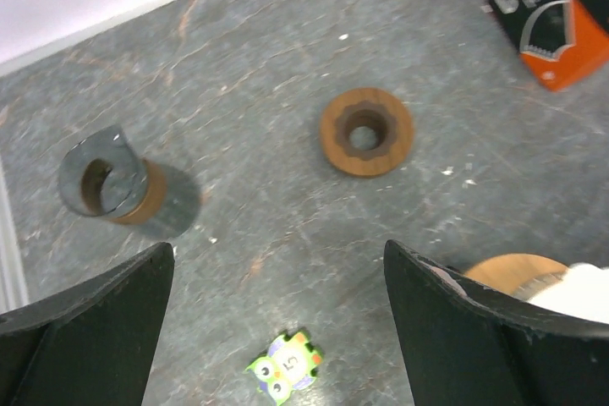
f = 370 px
Where along the depth axis is the green owl @ column 284, row 370, counting from the camera? Reply in plain English. It's about 35.7 cm away.
